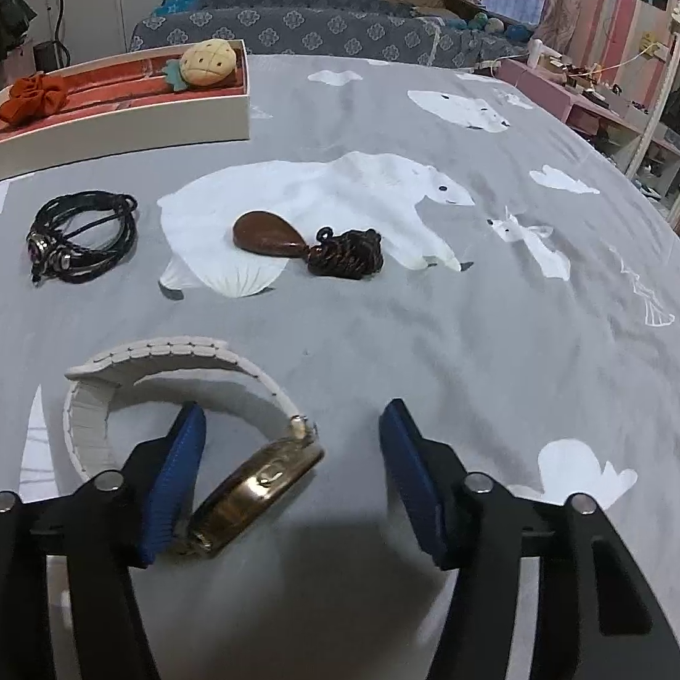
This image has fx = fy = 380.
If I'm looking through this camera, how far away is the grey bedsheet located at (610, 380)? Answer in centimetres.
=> That's 13.0 cm.
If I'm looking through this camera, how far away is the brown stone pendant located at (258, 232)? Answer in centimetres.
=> That's 17.5 cm.
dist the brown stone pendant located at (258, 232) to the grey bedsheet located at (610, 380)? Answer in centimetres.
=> Close to 18.5 cm.
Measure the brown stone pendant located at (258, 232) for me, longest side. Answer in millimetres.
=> I'd guess 33 mm.
